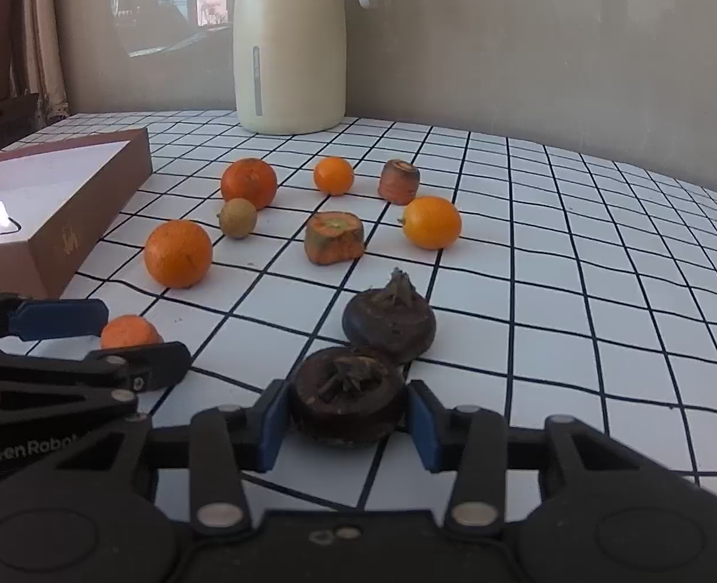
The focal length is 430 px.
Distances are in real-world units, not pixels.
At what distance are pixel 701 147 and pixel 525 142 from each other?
262 mm

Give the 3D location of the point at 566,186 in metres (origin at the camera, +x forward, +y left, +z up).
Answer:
(0.377, -0.201, 0.101)

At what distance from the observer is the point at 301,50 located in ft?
1.340

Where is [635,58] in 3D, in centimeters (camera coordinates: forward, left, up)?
(39.8, -34.5, 28.6)

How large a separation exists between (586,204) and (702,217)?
163 mm

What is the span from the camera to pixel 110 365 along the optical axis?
0.408 ft

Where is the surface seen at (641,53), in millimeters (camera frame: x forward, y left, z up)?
(392, -353, 292)

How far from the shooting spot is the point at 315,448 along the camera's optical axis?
157 millimetres

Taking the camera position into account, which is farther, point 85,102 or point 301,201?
point 85,102

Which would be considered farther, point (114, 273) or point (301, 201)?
point (301, 201)

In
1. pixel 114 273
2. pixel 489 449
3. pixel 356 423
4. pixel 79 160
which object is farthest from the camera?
pixel 79 160

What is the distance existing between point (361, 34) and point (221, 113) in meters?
0.228

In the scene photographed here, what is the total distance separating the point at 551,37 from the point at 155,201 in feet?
1.569

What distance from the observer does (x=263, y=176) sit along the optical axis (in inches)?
11.76

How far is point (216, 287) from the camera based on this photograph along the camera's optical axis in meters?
0.237

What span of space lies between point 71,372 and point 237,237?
177 millimetres

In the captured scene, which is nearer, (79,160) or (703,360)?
(703,360)

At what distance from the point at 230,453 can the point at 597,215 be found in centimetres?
35.6

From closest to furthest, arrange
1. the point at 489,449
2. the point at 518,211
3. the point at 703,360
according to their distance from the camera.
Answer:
the point at 489,449, the point at 703,360, the point at 518,211

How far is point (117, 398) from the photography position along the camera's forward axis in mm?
106

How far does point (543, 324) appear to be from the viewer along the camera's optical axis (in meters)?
0.217

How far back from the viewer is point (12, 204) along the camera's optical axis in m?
0.328

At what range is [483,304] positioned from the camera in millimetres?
230
